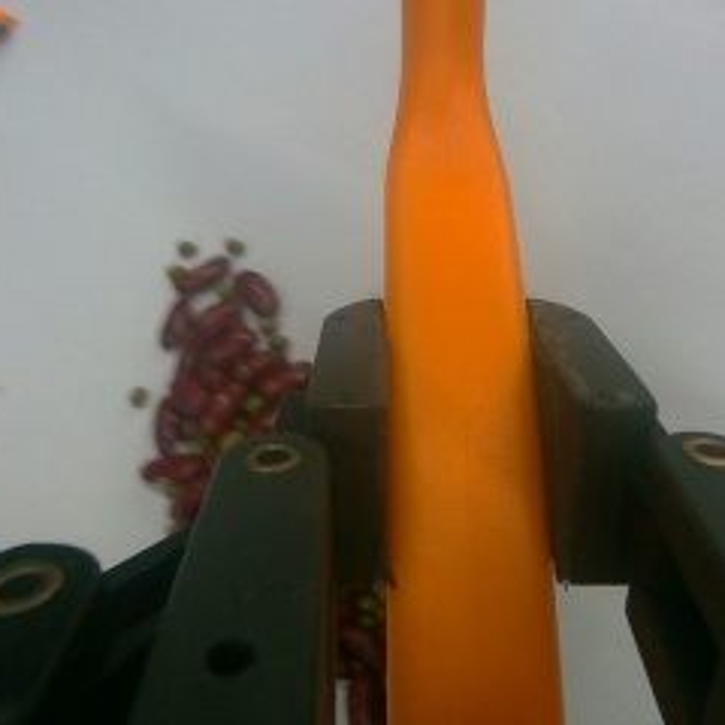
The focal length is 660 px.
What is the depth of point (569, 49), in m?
0.242
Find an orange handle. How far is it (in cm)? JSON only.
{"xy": [472, 657], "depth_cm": 7.3}
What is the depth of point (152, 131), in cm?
21.5
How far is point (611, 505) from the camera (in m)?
0.076
